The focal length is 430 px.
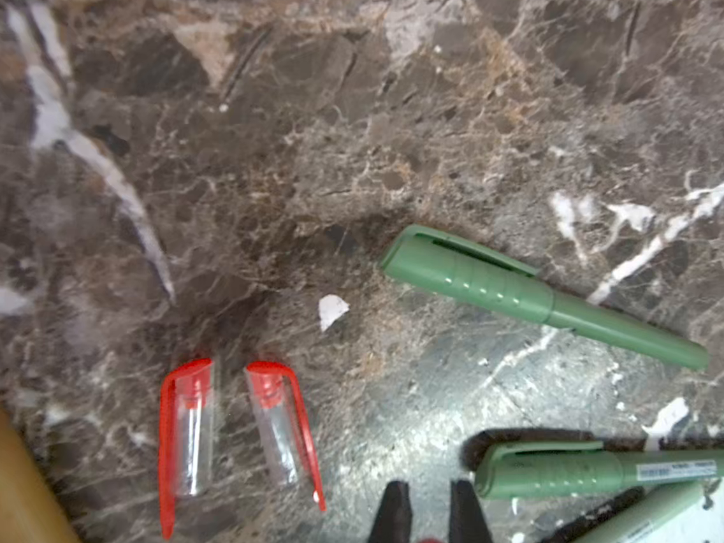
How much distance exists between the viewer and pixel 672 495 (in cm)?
16.4

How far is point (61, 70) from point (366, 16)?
7.7 cm

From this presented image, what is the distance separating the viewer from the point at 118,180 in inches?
4.78

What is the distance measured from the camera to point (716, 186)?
14.7cm

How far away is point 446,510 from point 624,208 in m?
0.12

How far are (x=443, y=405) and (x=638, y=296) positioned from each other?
0.280 feet

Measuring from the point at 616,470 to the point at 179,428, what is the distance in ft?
0.50

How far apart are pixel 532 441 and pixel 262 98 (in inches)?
5.52

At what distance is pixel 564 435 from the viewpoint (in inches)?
6.23

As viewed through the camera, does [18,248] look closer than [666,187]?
Yes

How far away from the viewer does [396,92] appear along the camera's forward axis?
0.412 feet

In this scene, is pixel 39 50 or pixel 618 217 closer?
pixel 39 50

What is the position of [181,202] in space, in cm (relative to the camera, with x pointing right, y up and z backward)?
(-4.7, 1.7, -12.4)

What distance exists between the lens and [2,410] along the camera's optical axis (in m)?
0.12

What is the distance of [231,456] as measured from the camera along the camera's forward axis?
140mm

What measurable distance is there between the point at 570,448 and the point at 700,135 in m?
0.12

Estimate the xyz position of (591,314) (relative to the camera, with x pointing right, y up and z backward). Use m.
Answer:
(0.080, -0.014, -0.138)

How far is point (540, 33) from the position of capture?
128 mm

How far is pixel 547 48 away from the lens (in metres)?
0.13

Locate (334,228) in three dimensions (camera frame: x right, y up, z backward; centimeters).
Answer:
(-0.7, 1.2, -13.1)

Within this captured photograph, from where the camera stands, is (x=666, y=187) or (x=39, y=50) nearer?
(x=39, y=50)
